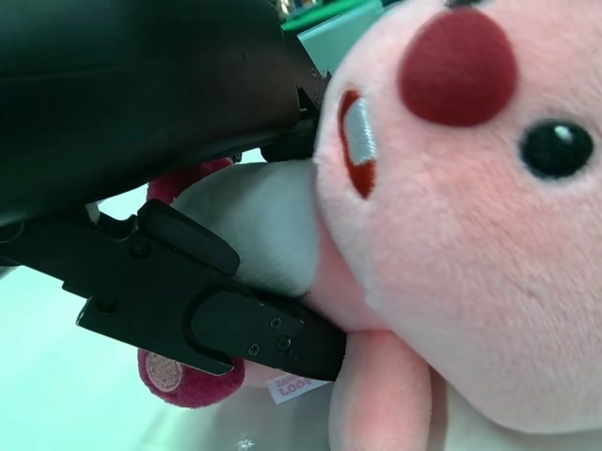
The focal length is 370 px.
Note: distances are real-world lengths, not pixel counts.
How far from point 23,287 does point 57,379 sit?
0.21 metres

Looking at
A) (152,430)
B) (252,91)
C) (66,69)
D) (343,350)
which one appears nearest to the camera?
(66,69)

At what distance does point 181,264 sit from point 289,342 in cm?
3.4

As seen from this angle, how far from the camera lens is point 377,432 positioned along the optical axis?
3.24 inches

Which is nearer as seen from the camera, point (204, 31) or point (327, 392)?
point (204, 31)

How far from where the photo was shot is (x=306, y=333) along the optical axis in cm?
9.5

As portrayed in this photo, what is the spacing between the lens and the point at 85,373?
0.628ft

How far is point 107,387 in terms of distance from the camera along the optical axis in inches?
6.86

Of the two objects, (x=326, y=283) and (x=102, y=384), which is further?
(x=102, y=384)

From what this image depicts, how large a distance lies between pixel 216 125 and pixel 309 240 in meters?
0.03

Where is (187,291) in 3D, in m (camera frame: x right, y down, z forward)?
(-0.026, 0.015, 0.082)

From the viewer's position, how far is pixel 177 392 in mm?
100

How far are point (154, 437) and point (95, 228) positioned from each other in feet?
0.34

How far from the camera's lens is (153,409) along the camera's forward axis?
0.15 m

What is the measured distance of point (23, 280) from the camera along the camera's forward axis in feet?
1.21

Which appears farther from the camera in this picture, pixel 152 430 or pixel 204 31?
pixel 152 430

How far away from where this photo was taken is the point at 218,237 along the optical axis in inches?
3.43

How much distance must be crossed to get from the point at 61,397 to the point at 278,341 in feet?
0.51

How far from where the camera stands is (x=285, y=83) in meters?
0.08

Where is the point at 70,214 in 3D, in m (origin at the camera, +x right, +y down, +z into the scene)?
(-0.046, -0.002, 0.072)

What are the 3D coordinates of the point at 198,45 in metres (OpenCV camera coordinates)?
(-0.019, -0.032, 0.066)

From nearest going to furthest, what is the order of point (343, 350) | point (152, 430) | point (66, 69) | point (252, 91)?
point (66, 69) < point (252, 91) < point (343, 350) < point (152, 430)
